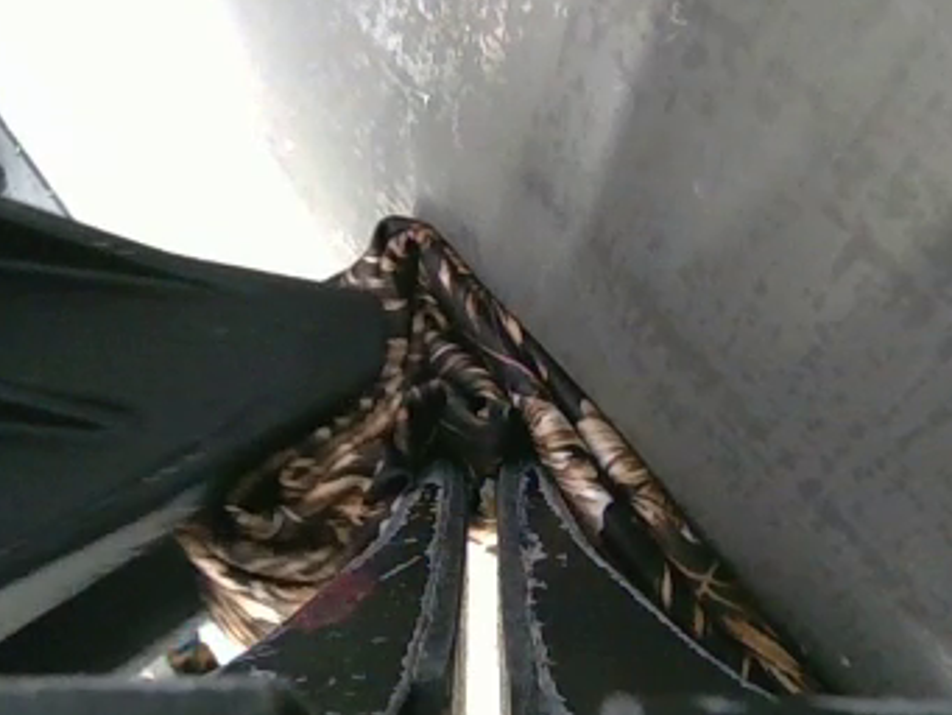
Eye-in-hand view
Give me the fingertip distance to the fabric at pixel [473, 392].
0.018 metres
